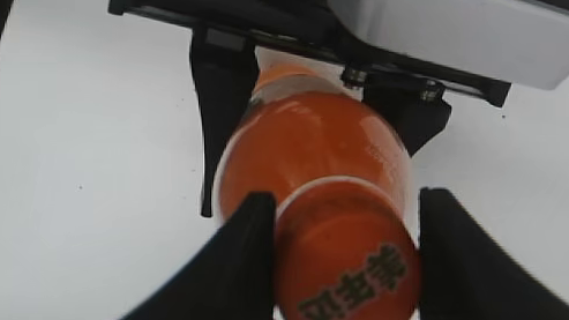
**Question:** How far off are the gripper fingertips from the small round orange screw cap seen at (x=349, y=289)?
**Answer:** 0.019 metres

